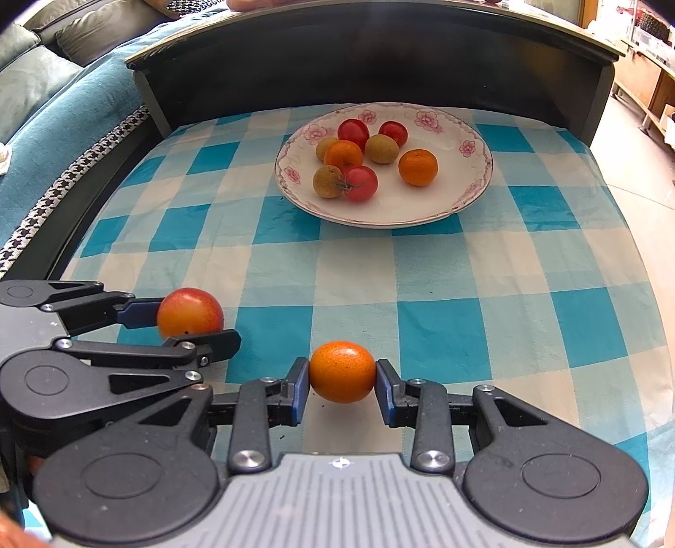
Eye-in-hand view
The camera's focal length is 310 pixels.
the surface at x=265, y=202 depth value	268 mm
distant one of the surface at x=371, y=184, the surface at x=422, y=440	the surface at x=371, y=184
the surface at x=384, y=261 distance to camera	221 mm
